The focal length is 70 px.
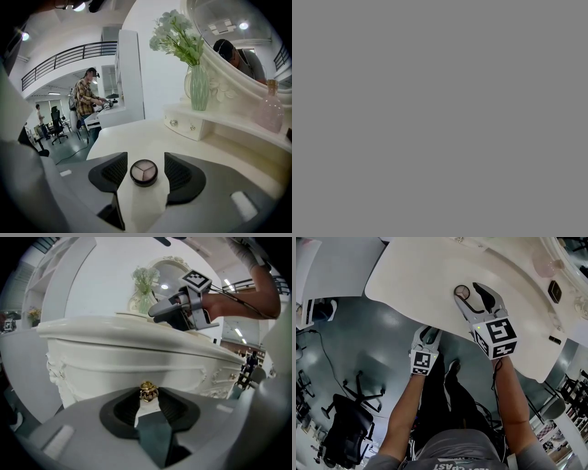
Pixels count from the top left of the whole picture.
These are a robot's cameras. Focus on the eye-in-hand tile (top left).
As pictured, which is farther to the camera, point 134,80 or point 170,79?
point 134,80

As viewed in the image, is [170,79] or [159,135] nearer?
[159,135]

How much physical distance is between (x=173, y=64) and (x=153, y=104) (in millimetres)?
404

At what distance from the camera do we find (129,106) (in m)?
0.865

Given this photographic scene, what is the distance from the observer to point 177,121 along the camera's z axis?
0.742 feet

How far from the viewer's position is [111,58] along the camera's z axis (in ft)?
6.963

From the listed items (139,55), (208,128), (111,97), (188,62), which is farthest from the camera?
(111,97)

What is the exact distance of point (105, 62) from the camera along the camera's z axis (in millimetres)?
2061

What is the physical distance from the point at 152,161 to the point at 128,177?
65mm

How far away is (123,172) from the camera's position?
8.6 centimetres

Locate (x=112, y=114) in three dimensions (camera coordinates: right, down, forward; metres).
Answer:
(-0.408, -0.039, 0.797)

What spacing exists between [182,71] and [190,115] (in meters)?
0.271

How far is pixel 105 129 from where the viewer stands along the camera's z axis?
0.326 metres

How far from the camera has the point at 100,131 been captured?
1.018ft

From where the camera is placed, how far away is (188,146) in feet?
0.557

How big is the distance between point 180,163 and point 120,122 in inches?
34.69

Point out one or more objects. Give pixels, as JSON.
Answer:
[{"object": "round black eyeshadow compact", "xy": [143, 173]}]

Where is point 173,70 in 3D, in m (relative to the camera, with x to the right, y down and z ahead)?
(0.161, -0.277, 0.343)
